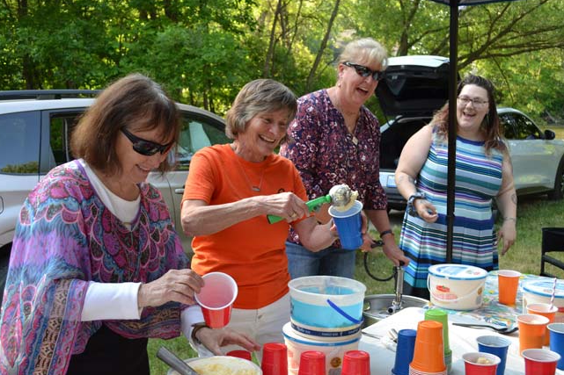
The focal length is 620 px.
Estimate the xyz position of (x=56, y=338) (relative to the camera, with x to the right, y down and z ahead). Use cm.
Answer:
(-55, 37, 151)

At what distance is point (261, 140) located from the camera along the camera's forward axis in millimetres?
2317

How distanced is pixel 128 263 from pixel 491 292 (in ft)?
5.77

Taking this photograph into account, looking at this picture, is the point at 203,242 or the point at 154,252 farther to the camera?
the point at 203,242

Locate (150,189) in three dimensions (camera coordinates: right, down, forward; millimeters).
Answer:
(-404, 5, 1886)

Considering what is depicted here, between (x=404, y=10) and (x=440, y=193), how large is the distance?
974 cm

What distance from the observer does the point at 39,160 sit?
4.19 m

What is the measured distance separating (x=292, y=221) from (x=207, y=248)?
35 cm

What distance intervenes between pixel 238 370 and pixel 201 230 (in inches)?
27.5

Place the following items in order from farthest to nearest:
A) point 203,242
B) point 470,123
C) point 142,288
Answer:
point 470,123 > point 203,242 > point 142,288

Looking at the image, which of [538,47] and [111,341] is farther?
[538,47]

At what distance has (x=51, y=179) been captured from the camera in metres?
1.61

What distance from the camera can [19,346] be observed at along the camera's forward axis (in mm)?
1511

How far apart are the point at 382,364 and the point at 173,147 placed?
37.0 inches

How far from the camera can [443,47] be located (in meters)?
12.7

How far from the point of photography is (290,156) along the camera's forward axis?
2800 mm

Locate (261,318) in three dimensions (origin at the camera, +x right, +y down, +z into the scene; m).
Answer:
(-0.08, 0.49, 2.28)

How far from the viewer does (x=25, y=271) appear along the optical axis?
152cm

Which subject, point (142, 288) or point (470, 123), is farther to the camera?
point (470, 123)

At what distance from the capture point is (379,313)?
2.93 metres

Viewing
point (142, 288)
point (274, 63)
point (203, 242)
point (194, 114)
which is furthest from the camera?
point (274, 63)

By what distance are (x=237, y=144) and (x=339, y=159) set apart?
0.63 m

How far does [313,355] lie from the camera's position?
5.46ft
